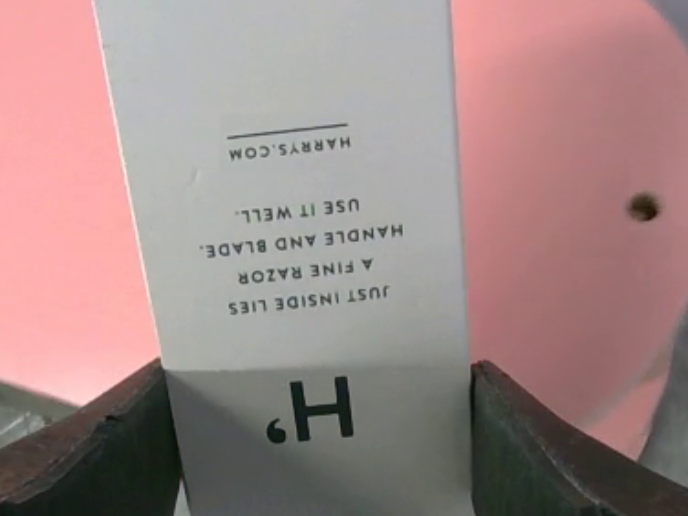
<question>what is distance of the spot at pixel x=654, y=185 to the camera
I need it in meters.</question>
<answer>~0.19 meters</answer>
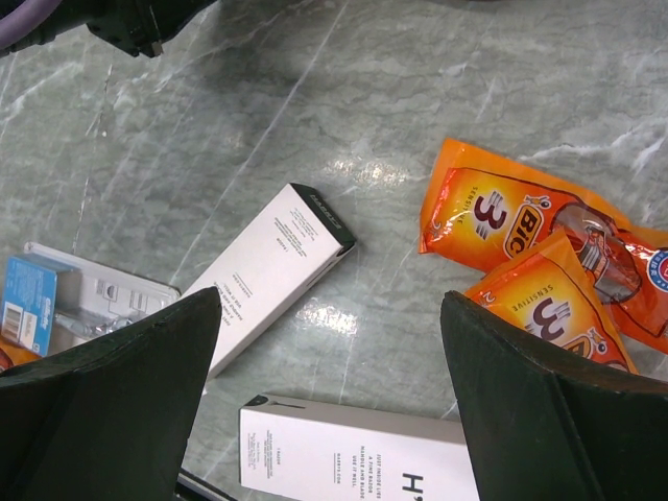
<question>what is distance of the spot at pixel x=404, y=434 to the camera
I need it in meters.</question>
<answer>~0.25 meters</answer>
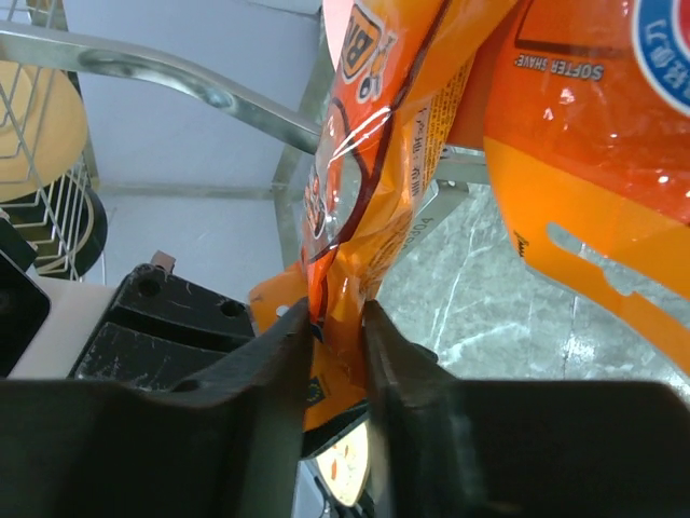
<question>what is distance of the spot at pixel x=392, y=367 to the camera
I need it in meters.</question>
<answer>~0.09 meters</answer>
